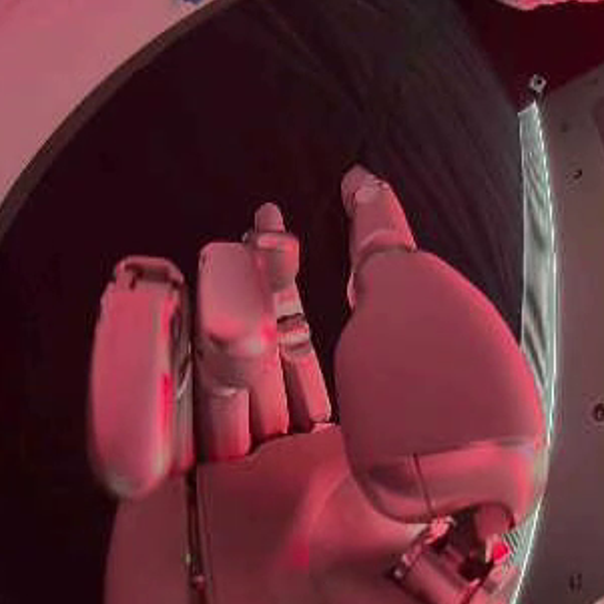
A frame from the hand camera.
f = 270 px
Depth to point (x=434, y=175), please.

Looks like 93.0 centimeters.

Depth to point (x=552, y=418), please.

Looks like 101.4 centimeters.

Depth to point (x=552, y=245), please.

Looks like 130.5 centimeters.

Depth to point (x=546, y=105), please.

Looks like 159.0 centimeters.

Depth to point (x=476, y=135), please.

Looks like 117.8 centimeters.

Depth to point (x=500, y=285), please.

Looks like 113.2 centimeters.

